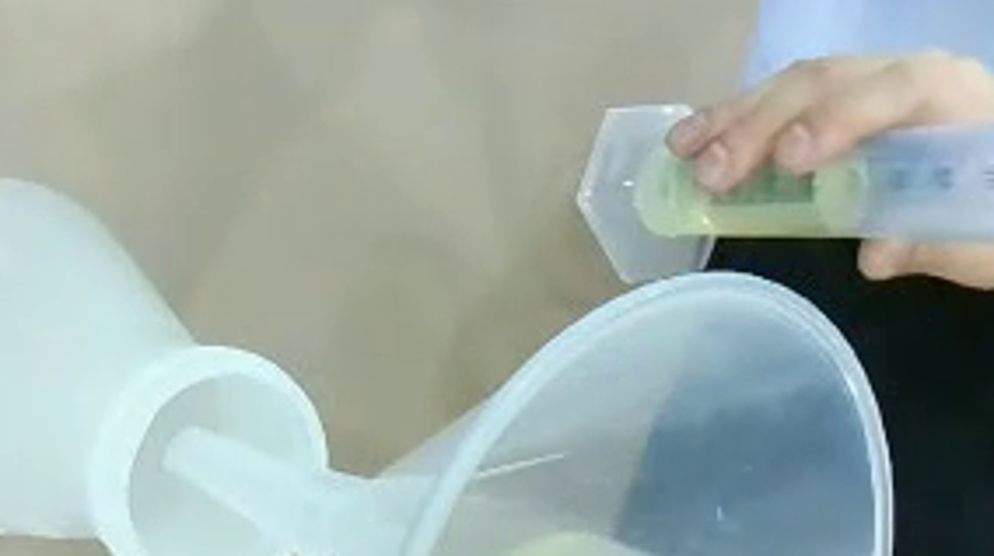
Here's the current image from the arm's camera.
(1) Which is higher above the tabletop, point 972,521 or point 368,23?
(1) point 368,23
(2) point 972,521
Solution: 2
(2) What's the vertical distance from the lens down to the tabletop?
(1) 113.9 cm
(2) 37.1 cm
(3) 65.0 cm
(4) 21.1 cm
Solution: 2
